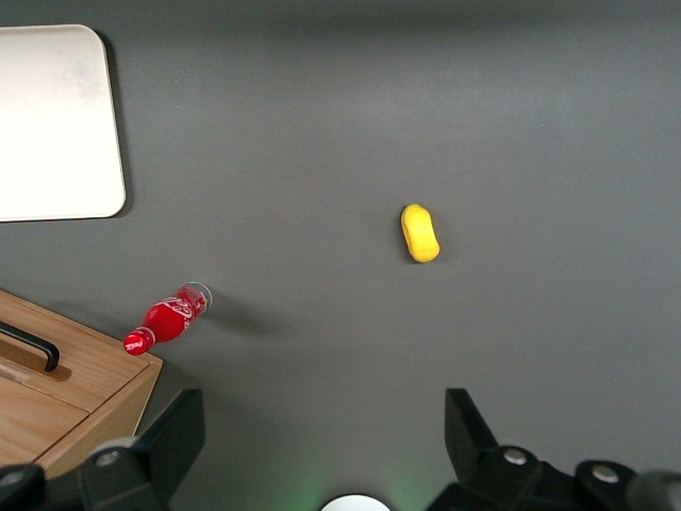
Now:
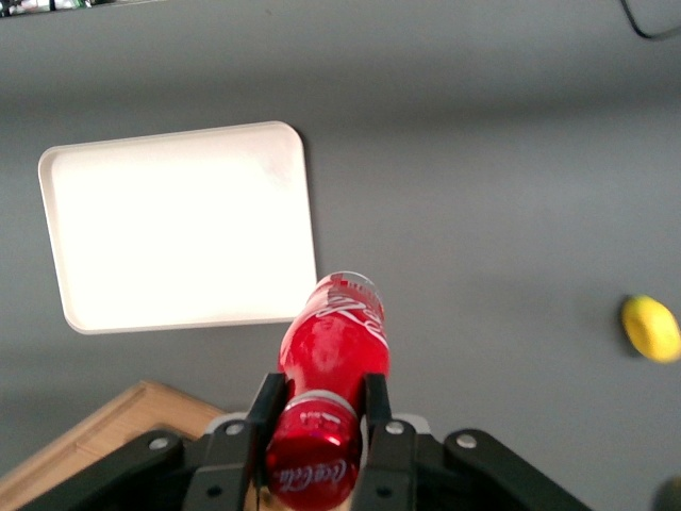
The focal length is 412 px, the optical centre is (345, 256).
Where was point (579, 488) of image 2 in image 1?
[366, 379]
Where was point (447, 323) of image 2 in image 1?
[245, 225]
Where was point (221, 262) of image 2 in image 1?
[36, 161]
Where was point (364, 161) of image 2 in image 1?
[165, 69]
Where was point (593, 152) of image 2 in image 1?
[371, 71]
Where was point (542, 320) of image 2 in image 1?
[329, 225]
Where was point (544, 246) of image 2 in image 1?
[330, 156]
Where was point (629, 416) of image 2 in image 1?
[408, 315]
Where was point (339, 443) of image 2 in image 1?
moved
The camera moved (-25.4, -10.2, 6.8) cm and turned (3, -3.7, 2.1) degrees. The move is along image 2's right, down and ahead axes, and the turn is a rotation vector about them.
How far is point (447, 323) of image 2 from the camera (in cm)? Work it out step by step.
Match in image 1: (245, 225)
Lens distortion: small
With the camera's turn undone = (245, 225) rotated by (-3, 3.7, -2.1) degrees = (272, 250)
Shift in x = 272 - 447 = -175 px
Pixels from centre = 272 - 345 = -73 px
Depth = (focal length · move right - pixels from centre · move ahead) / shift = (412 · (-25.4) - (-73) · 6.8) / (-175) = (-10464.8 - (-496.4)) / (-175) = -9968.4 / (-175) = 57.0 cm
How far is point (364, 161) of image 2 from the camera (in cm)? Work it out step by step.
Match in image 1: (165, 69)
Lens distortion: small
With the camera's turn undone = (165, 69) rotated by (-3, 3.7, -2.1) degrees = (193, 105)
Shift in x = 193 - 364 = -171 px
Pixels from centre = 193 - 345 = -152 px
Depth = (focal length · move right - pixels from centre · move ahead) / shift = (412 · (-25.4) - (-152) · 6.8) / (-171) = (-10464.8 - (-1033.6)) / (-171) = -9431.2 / (-171) = 55.2 cm
